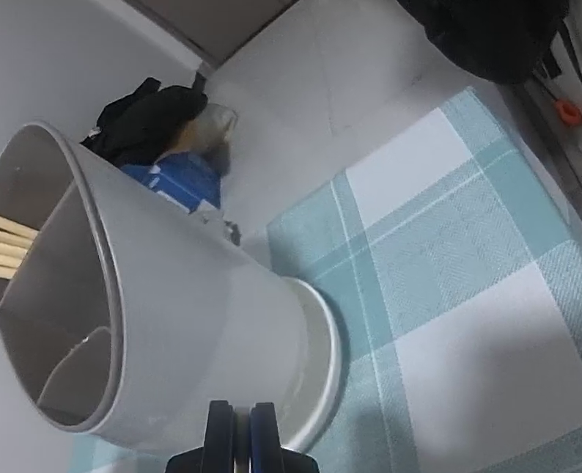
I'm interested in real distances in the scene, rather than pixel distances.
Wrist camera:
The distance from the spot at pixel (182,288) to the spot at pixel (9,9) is 2116 millimeters.
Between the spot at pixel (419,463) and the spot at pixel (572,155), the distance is 677 millimeters.
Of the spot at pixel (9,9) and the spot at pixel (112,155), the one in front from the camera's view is the spot at pixel (112,155).
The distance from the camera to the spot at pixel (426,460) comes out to 159 millimeters.
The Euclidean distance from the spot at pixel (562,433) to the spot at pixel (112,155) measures 1314 millimeters.
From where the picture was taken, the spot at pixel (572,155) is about 641 millimeters away.
